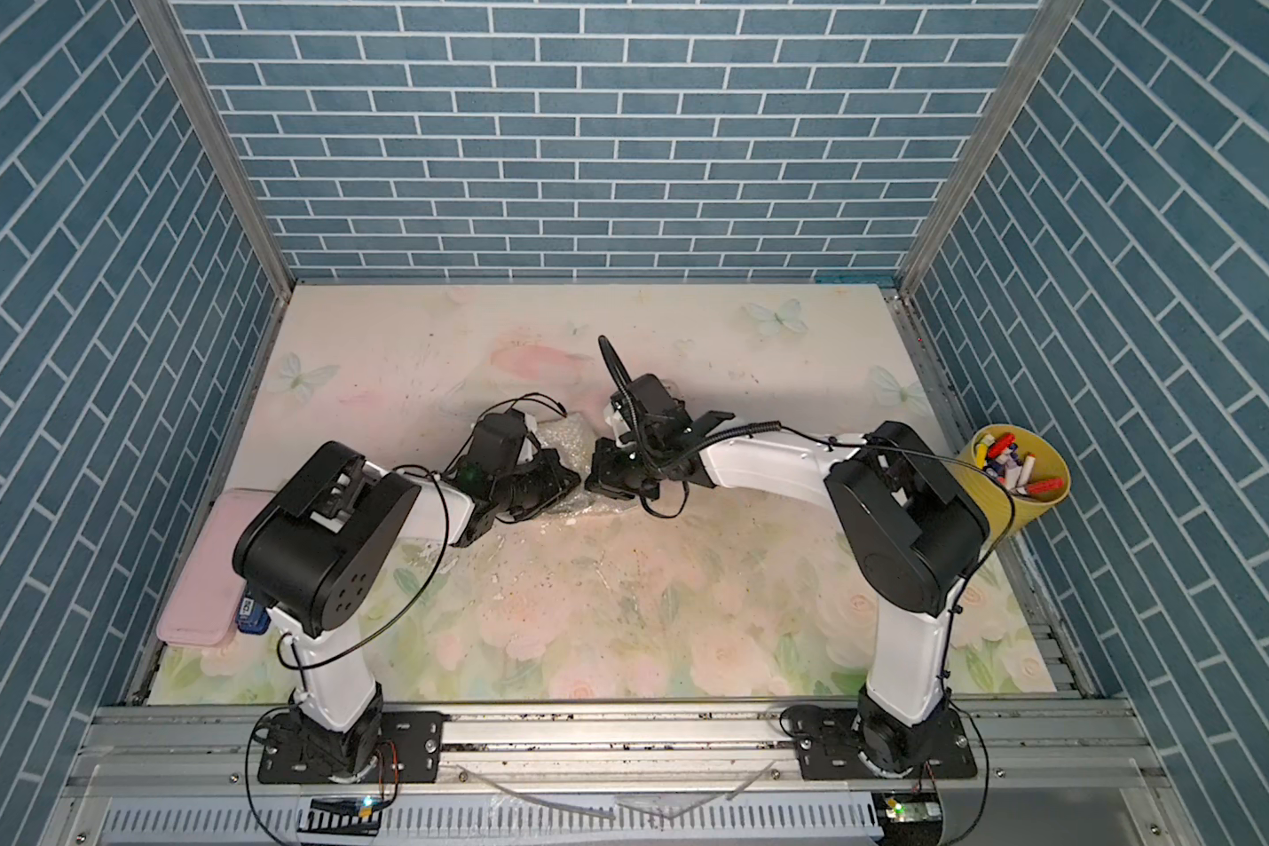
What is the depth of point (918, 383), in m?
1.099
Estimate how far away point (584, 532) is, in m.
0.925
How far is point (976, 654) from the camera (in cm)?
82.5
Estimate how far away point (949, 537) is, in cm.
52.1
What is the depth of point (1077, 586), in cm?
86.7
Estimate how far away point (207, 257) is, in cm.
102.5
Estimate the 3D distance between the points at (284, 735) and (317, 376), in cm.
53.1
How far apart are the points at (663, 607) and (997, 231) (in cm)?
77.3
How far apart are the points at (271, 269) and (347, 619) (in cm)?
87.2
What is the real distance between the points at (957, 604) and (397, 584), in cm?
65.6
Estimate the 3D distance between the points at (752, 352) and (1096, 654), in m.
0.605
